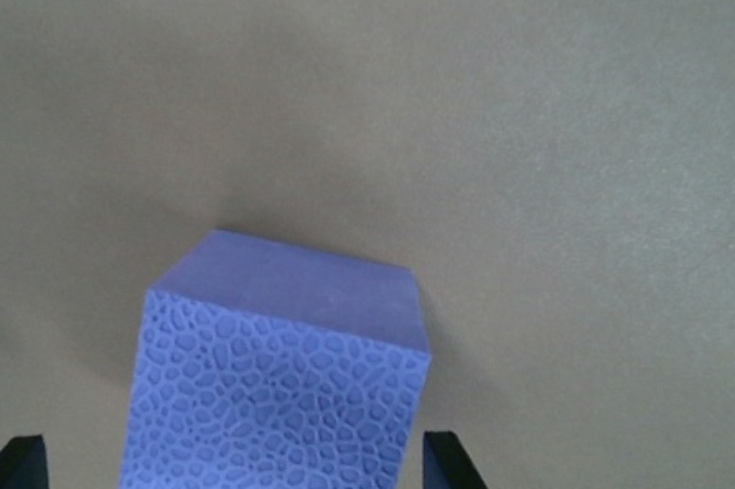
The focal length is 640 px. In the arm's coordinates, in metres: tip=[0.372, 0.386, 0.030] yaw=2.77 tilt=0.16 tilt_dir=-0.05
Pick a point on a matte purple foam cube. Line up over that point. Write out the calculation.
Matte purple foam cube: pixel (282, 363)
Going straight down, the gripper lands at: (235, 445)
Error right in the image ≈ 0.017 m
Error up in the image ≈ 0.034 m
Image right, in the arm's axes = (cos(yaw), sin(yaw)) = (cos(2.77), sin(2.77)) = (-0.932, 0.363)
Image up, in the arm's axes = (-sin(yaw), cos(yaw)) = (-0.363, -0.932)
Move = error right · image right + error up · image up = 0.017 · (-0.932, 0.363) + 0.034 · (-0.363, -0.932) = (-0.028, -0.026) m
Target = tip + move = (0.372, 0.386) + (-0.028, -0.026) = (0.344, 0.360) m
Distance to move = √((-0.028)² + (-0.026)²) = 0.038 m
Lined up before moving (within 0.02 m)? 0.038 ≥ 0.02, so no
